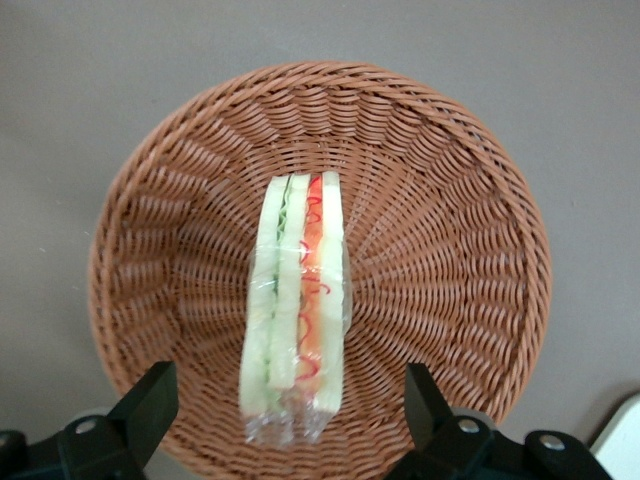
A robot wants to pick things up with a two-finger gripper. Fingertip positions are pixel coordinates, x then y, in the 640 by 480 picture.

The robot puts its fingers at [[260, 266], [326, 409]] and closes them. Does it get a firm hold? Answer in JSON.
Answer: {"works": false, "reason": "slips"}

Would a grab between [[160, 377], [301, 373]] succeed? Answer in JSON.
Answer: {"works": false, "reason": "finger_hits_object"}

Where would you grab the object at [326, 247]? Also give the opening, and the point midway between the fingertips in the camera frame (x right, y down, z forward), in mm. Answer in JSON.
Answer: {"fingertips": [[226, 324], [365, 320]], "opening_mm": 72, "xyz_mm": [-14, 40, 200]}

